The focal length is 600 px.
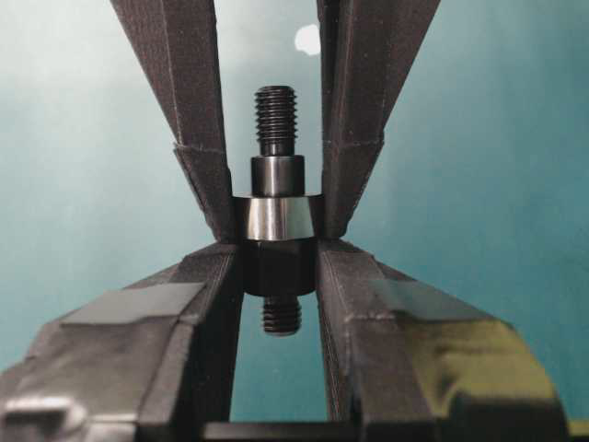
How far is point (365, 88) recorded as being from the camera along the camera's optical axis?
0.103 metres

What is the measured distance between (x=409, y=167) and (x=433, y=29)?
0.239ft

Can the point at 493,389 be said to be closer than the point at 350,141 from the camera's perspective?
Yes

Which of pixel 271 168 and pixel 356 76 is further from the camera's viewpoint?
pixel 271 168

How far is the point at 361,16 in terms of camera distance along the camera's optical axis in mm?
95

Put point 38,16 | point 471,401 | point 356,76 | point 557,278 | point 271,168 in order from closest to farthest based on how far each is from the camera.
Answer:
point 471,401 < point 356,76 < point 271,168 < point 557,278 < point 38,16

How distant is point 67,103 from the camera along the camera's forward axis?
0.276 metres

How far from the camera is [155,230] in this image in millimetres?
249

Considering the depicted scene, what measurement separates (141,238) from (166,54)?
162 mm

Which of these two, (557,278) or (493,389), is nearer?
(493,389)

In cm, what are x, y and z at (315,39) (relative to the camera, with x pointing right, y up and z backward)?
(1.1, 8.9, -28.0)

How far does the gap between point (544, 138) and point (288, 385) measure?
148mm

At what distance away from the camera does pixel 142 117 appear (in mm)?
271

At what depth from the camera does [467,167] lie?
25.1 centimetres

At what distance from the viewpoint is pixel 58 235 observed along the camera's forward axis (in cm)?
25.1

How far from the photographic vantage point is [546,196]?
0.800ft

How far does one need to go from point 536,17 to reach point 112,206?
8.28 inches

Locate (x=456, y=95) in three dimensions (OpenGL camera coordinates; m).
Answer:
(0.073, 0.059, -0.264)

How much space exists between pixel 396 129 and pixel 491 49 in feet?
0.199

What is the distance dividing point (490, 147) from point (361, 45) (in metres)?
0.172

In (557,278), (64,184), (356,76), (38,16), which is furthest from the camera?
(38,16)

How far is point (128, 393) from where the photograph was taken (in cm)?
6.1

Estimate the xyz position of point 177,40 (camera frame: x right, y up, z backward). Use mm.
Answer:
(-18, 30, -94)
